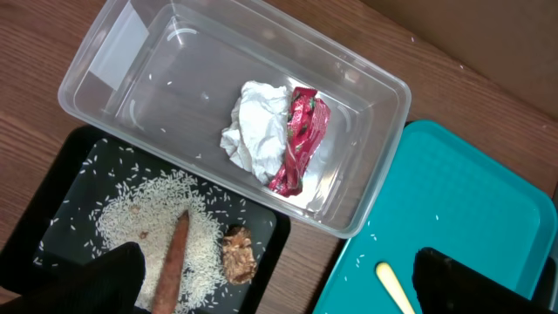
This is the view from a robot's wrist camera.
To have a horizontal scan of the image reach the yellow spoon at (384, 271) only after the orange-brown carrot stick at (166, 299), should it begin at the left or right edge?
Left.

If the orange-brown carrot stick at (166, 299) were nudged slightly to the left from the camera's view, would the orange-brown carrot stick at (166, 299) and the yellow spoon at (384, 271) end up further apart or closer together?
Further apart.

